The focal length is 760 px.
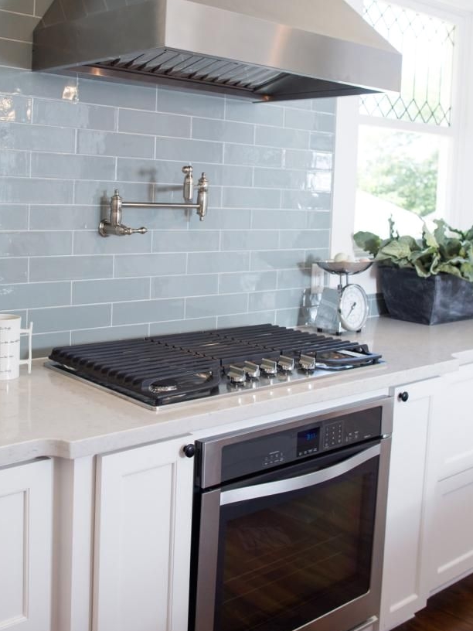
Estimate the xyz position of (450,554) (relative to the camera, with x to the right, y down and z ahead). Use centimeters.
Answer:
(73, 81, 273)

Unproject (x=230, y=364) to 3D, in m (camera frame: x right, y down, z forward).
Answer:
(-0.02, 0.13, 2.05)

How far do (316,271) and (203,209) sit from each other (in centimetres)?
68

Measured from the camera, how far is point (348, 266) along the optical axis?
2735 millimetres

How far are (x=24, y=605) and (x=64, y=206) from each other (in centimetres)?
105

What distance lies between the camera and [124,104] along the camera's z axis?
7.27 feet

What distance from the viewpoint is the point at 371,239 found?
308cm

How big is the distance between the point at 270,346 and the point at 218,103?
2.71 feet

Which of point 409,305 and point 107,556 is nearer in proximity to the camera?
point 107,556

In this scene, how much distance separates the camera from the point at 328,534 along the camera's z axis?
7.09ft

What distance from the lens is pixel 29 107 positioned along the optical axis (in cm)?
200

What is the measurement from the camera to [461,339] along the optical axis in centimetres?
283

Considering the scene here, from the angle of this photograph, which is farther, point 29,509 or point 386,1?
point 386,1

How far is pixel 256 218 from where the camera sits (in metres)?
2.67

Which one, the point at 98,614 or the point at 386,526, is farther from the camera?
the point at 386,526

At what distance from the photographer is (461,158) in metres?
3.69

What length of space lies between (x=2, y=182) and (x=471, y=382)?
1.69 m

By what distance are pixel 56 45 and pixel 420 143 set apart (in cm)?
209

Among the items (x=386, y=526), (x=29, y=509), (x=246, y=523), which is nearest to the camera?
(x=29, y=509)

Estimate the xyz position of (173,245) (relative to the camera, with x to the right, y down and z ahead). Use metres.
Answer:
(-0.20, -0.23, 2.42)

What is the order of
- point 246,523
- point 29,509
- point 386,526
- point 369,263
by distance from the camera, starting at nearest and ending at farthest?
point 29,509 < point 246,523 < point 386,526 < point 369,263

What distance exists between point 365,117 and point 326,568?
5.95ft

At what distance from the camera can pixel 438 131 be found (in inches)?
140
